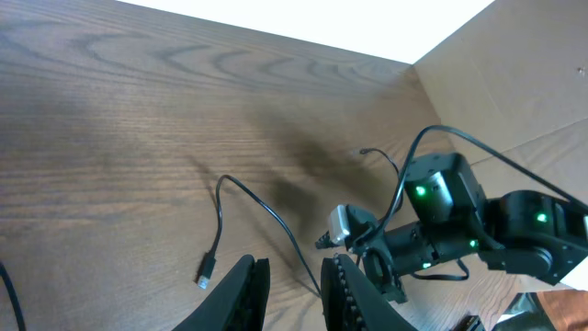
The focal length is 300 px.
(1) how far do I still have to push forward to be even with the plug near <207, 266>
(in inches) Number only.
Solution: 8.6
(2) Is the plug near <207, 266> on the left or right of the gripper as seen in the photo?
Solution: left
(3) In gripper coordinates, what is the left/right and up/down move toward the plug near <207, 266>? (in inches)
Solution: left: 4.6 and down: 8.5
